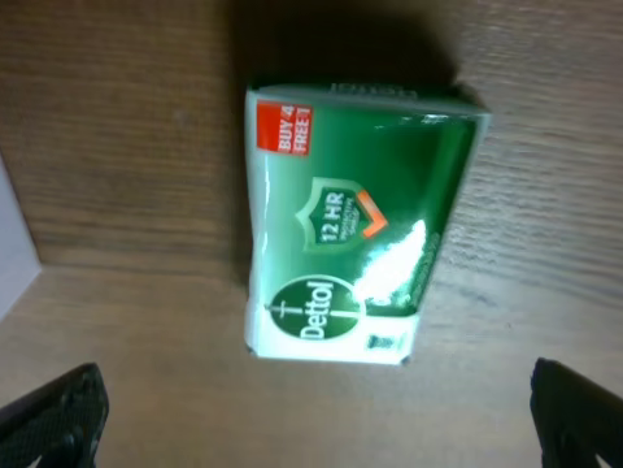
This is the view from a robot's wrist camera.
(1) How far is the point at x=362, y=172 from me, looking through this camera?
Solution: Around 10.0 cm.
(2) From the camera's point of view, which is nearer: the point at x=164, y=302 or the point at x=387, y=237?
Solution: The point at x=387, y=237 is in front.
(3) Depth of the point at x=199, y=151 from the viewer?
Solution: The depth is 12.7 cm.
